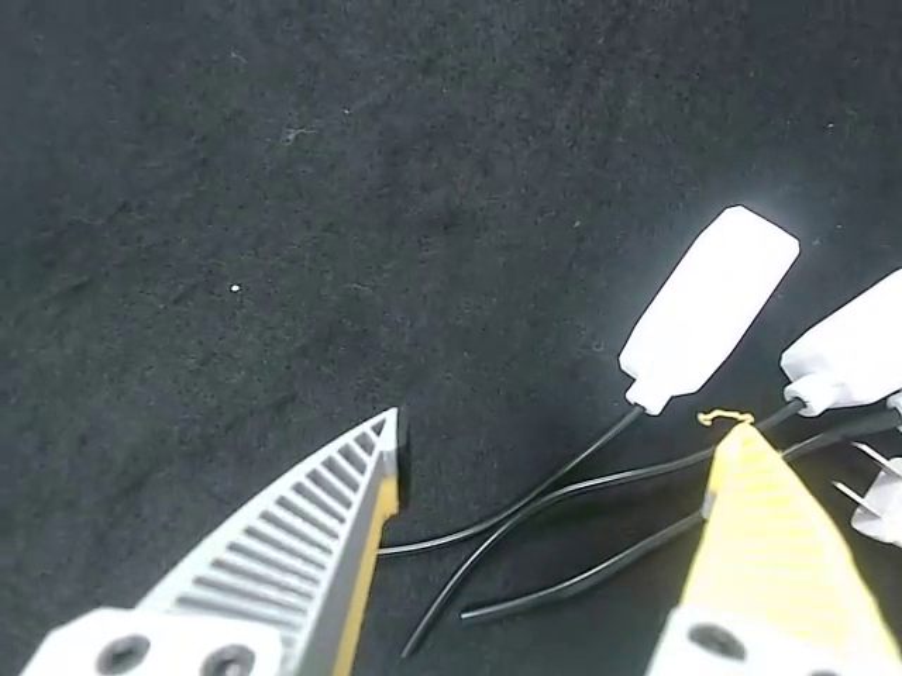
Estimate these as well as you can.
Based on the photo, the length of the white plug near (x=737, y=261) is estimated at 5.9 centimetres.
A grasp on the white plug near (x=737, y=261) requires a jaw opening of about 2.3 centimetres.
